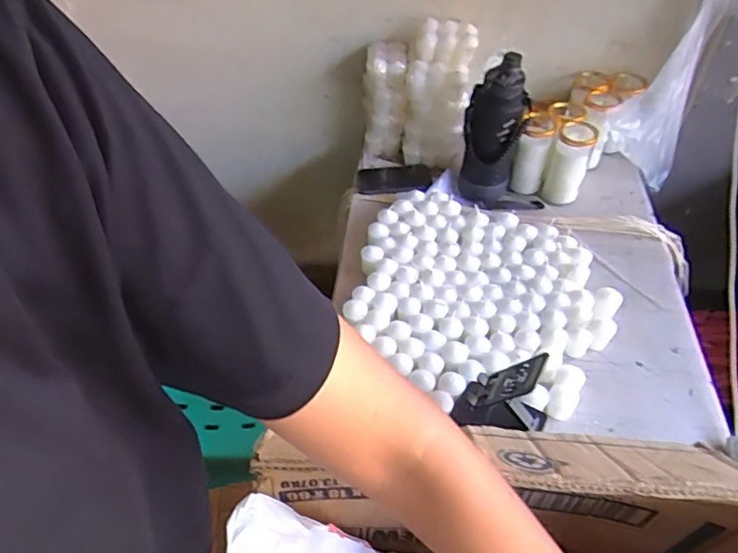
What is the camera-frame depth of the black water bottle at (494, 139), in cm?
100.3
